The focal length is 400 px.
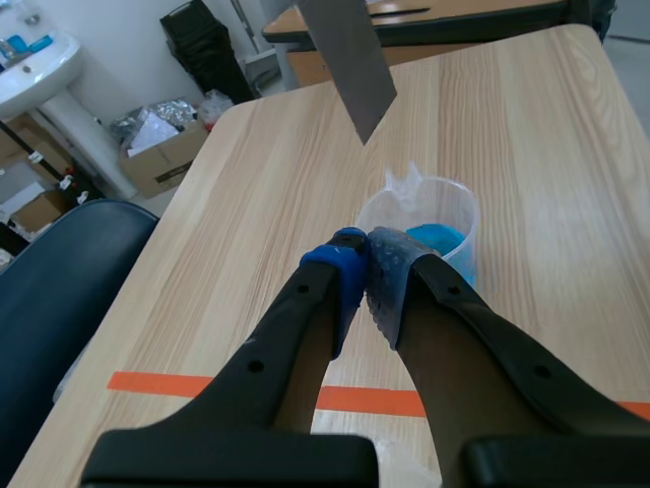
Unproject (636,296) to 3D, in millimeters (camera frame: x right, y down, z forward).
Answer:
(232, 34, 297)

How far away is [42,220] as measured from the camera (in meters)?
1.92

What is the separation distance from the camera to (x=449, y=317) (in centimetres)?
7.6

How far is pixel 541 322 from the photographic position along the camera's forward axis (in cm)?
30.9

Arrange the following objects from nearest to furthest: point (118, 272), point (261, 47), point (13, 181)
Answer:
point (118, 272) → point (13, 181) → point (261, 47)

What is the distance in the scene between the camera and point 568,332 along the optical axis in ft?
0.97

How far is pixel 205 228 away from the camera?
54.0 centimetres

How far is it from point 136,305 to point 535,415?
507 millimetres

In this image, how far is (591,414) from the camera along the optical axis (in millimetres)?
53

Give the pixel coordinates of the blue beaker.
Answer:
(430, 227)

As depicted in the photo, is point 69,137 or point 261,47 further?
point 261,47

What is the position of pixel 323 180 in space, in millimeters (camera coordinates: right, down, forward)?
(-6, -92, 520)

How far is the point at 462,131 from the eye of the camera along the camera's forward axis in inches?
19.21

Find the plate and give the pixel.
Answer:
(346, 57)

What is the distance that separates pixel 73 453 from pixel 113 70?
7.498 feet

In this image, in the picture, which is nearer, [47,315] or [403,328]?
[403,328]

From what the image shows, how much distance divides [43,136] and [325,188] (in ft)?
7.03

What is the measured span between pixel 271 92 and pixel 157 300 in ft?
7.63

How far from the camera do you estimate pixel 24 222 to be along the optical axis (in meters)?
1.90
